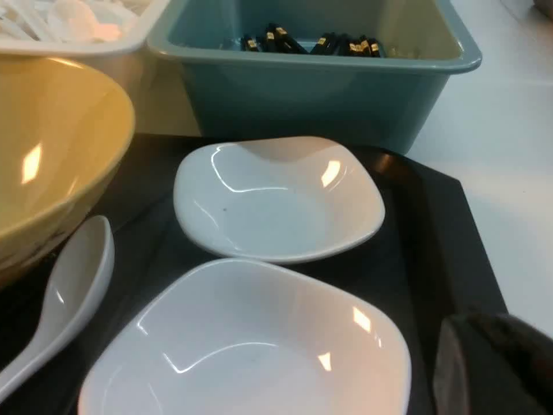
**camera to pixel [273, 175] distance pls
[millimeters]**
376

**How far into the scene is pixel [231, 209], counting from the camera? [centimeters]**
35.3

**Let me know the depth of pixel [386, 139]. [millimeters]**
415

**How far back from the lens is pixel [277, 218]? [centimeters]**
34.8

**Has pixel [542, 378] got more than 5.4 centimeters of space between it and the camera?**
yes

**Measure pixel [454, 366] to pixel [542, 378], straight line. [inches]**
0.5

